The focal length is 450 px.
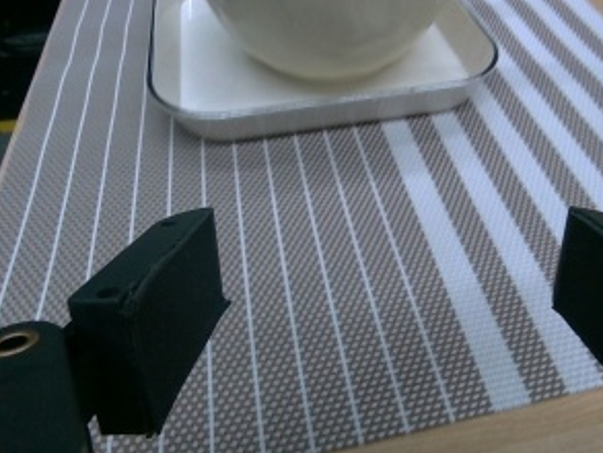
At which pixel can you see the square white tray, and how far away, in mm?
[229, 89], 210 mm

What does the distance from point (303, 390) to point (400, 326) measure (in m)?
0.034

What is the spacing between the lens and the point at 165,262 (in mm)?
79

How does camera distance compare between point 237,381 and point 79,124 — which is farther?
point 79,124

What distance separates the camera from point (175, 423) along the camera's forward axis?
12.4 centimetres

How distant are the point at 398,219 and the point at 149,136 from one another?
0.363ft

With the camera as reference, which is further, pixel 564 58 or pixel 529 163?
pixel 564 58

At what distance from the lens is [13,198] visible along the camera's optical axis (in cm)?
18.0

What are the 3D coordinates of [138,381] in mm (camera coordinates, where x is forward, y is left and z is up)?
(72, 25, -24)

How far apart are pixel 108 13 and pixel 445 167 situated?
0.212 metres

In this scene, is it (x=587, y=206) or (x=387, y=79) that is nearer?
(x=587, y=206)

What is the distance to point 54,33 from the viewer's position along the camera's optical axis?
253mm

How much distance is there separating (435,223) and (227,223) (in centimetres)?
7.5

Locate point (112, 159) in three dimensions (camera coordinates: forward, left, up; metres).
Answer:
(0.189, 0.075, 0.027)

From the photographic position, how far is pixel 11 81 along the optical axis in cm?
138.8

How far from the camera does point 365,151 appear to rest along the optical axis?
0.599 feet

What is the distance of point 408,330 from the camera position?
0.134 metres

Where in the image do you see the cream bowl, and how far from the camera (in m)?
[330, 23], 0.162 m

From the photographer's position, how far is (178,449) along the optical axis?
0.392 ft
